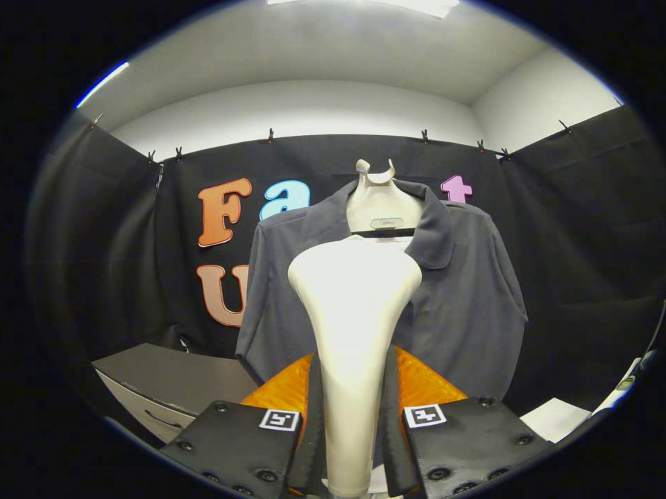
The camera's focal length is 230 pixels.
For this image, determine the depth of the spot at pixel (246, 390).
Around 36.5 cm.
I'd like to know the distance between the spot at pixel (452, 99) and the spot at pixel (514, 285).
Around 251.8 cm.
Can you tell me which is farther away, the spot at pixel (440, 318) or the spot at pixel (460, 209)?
The spot at pixel (460, 209).
